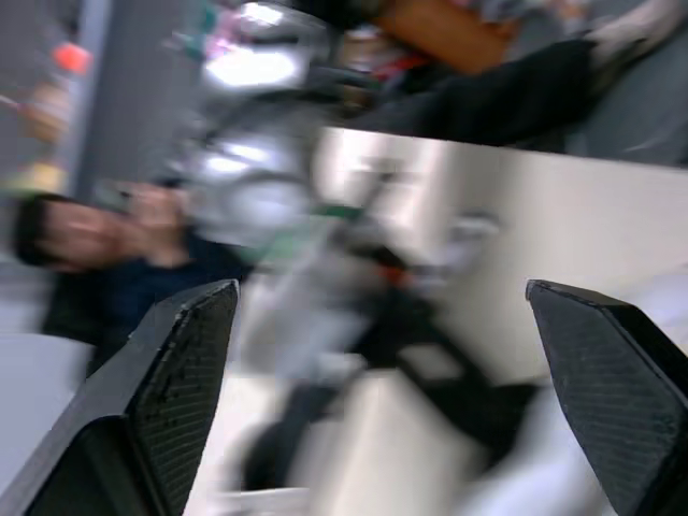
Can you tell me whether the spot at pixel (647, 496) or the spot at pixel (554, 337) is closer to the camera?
spot at pixel (647, 496)

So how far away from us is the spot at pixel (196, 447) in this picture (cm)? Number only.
7.4

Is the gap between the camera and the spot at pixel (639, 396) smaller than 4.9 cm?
No.

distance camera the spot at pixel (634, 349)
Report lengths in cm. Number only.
6.4

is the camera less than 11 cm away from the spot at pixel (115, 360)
Yes.

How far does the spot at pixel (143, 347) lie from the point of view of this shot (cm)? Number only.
6.5

